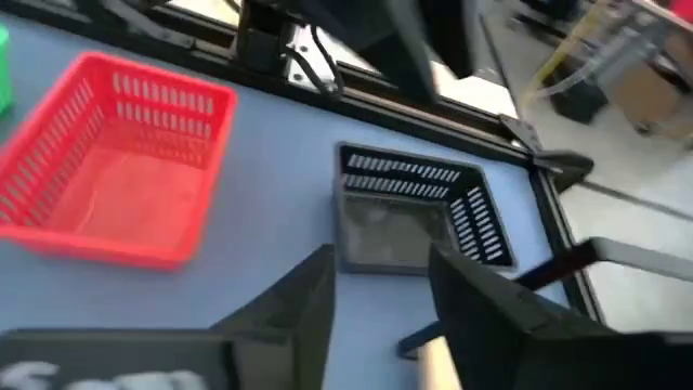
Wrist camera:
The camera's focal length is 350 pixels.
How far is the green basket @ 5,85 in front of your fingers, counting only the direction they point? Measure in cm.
The green basket @ 5,85 is 16.9 cm ahead.

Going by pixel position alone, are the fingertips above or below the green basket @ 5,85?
The fingertips appear below the green basket @ 5,85 in the camera image.

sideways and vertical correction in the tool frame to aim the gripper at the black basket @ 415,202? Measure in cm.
It's 5.6 cm right and 8.0 cm down.

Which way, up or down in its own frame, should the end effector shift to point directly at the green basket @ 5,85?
The gripper should go up.

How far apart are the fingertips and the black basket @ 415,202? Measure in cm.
Something like 26.2 cm.

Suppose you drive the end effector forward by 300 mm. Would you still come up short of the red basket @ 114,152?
No

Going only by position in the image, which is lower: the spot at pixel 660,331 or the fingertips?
In the image, the spot at pixel 660,331 appears lower than the fingertips.

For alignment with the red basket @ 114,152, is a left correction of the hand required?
Yes

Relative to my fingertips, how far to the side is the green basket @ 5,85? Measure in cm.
26.0 cm left, more or less.

